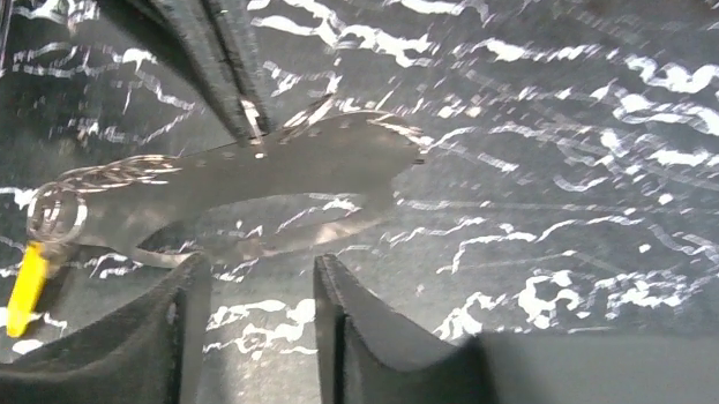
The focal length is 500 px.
the yellow tag near (31, 275) left-right relation to gripper	left
